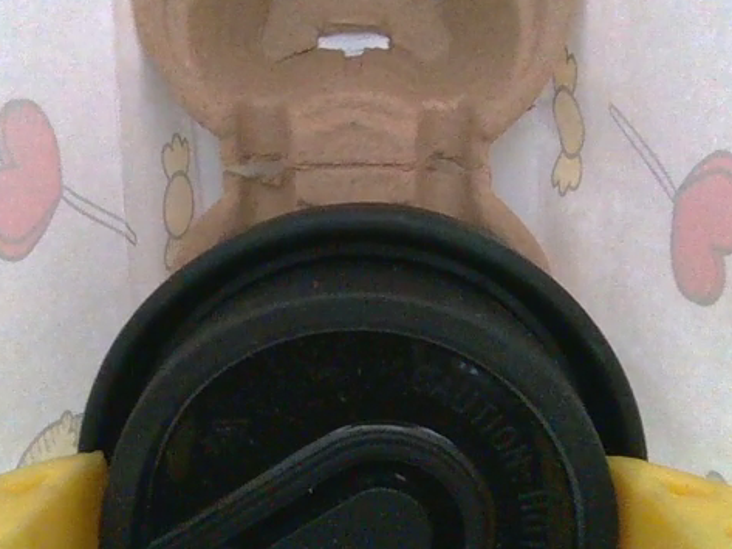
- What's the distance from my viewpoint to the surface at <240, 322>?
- 7.7 cm
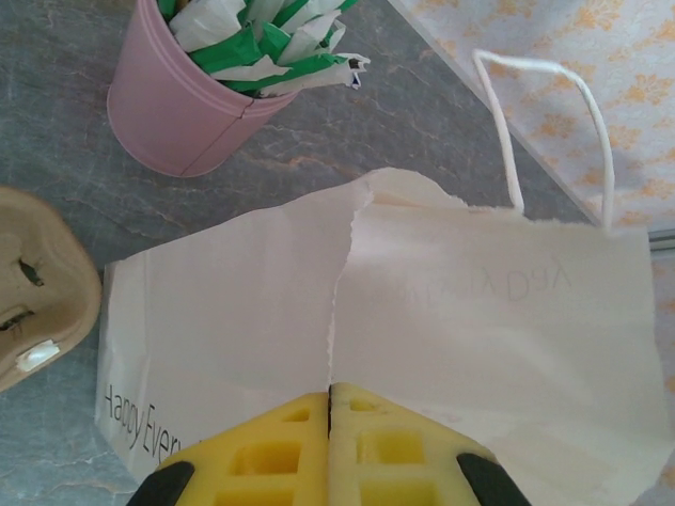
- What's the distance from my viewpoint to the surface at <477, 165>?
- 59.6 cm
